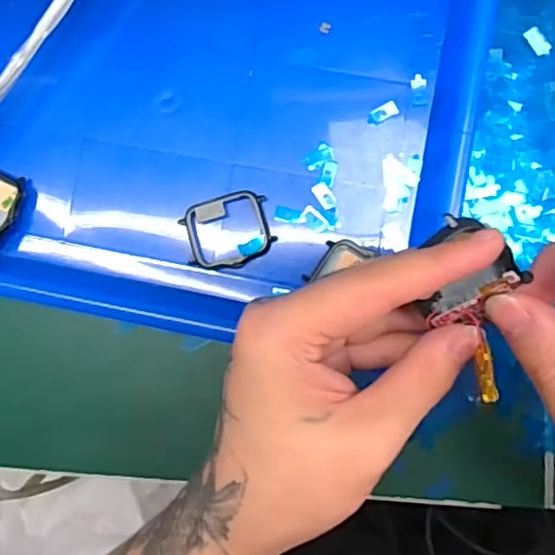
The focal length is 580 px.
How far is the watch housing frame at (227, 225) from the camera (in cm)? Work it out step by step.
Edges: (188, 244), (267, 219)
Actual size ≈ 4.6 cm
Apparent size = √((267 − 188)² + (244 − 219)²) = 83 px
Depth = focal length × actual size / apparent size = 580 × 4.6 / 83 = 32.1 cm
